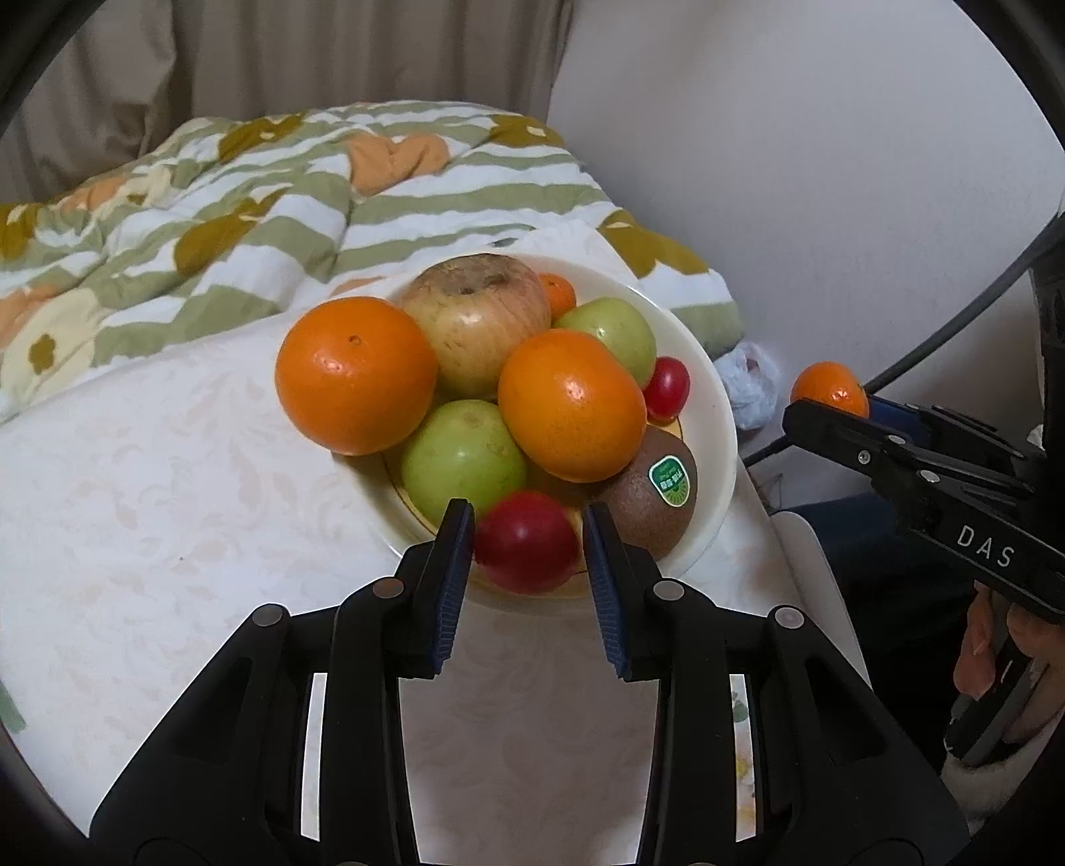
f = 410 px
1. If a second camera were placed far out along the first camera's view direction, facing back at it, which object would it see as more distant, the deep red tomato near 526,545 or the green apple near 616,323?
The deep red tomato
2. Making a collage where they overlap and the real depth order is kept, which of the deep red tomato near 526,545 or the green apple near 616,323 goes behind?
The green apple
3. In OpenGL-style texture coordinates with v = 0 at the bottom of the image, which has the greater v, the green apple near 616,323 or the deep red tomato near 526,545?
The green apple
